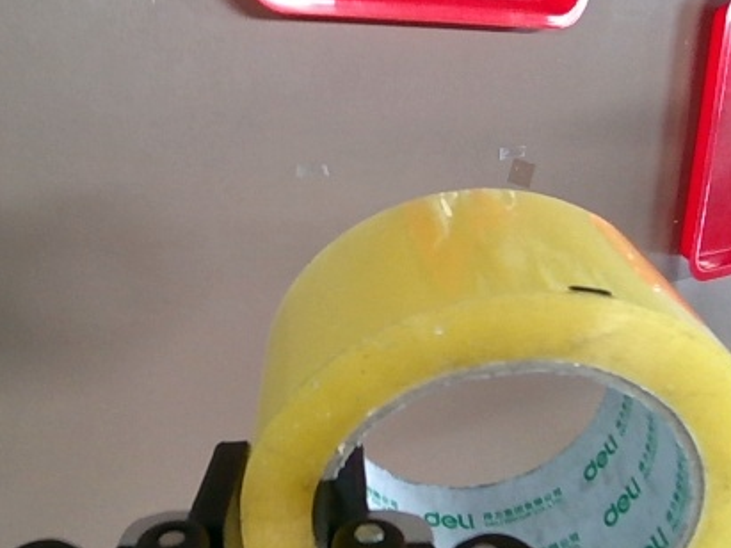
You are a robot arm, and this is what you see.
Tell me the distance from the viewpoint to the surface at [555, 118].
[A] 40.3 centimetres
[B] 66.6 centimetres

B

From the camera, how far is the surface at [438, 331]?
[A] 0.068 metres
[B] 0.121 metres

B

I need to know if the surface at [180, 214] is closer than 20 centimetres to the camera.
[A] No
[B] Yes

A

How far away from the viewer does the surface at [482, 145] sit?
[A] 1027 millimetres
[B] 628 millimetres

B

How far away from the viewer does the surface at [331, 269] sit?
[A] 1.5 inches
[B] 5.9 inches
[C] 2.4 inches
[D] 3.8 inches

B

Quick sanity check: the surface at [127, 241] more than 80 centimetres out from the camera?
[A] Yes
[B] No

B

